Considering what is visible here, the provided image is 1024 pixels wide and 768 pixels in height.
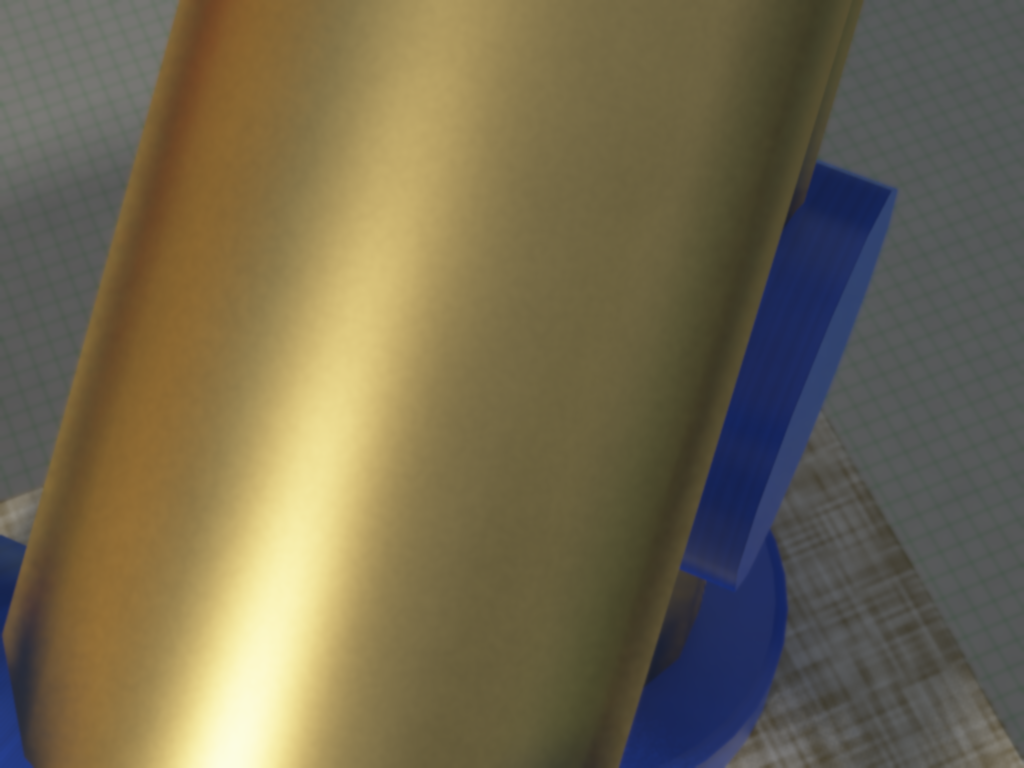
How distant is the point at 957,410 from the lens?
1719 millimetres

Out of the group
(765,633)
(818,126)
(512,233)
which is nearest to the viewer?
(512,233)

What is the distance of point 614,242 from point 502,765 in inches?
2.15

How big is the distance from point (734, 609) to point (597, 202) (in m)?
0.400

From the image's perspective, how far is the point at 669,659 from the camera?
57.9cm

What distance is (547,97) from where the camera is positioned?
20.2cm

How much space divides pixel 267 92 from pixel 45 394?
1.550 m

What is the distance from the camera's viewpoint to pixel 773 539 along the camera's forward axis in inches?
23.89

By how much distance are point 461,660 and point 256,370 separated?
0.116 ft

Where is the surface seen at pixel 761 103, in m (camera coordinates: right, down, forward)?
(0.026, -0.029, 0.214)

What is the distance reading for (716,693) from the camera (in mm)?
580

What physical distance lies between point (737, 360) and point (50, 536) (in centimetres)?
7.7

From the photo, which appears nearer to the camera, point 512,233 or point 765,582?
point 512,233

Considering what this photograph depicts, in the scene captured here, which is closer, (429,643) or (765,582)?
(429,643)

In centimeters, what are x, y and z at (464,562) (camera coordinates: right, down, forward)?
(-0.5, 1.8, 20.7)

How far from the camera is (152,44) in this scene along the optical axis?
1.890 meters

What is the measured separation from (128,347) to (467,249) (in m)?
0.039

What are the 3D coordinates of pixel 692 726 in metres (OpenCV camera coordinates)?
(0.050, 0.094, 0.576)

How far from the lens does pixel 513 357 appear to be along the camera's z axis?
205 millimetres

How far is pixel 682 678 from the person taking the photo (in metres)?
0.582

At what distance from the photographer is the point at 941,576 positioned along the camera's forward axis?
1.647 metres

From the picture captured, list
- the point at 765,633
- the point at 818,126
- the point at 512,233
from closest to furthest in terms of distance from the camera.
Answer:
the point at 512,233, the point at 818,126, the point at 765,633

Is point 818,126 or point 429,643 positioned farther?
point 818,126
